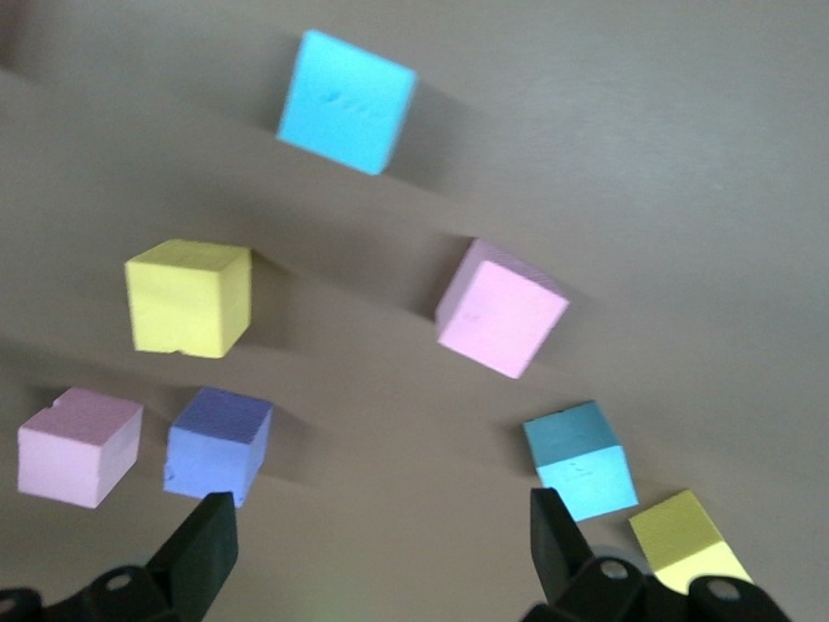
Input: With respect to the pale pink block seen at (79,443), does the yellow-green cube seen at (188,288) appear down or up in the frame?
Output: Up
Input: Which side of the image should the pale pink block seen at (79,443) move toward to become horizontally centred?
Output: Right
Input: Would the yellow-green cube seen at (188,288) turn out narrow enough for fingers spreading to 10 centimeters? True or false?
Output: True
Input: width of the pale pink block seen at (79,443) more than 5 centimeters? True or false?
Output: True
